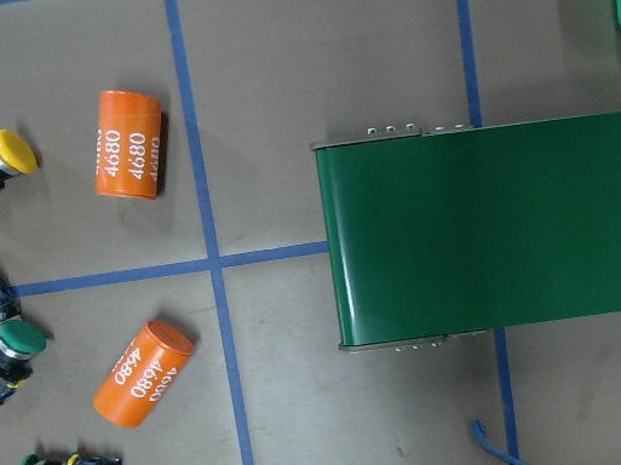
Question: In image coordinates where x increases rightward, what sign, negative or positive, does the horizontal displacement from the orange cylinder seen at column 147, row 369 to the green-capped button seen at column 22, row 337 have?
1: negative 2: positive
Answer: 1

Question: Which edge should a side-to-side scan start from, right or left, if the orange cylinder seen at column 147, row 369 is meant to come ahead of the green-capped button seen at column 22, row 337?
1: left 2: right
Answer: 2

Question: With y growing downward, would a filter keeping objects whose y is smaller than the y of the yellow-capped button seen at column 11, row 147 keep the green-capped button seen at column 22, row 337?
1: yes 2: no
Answer: 2

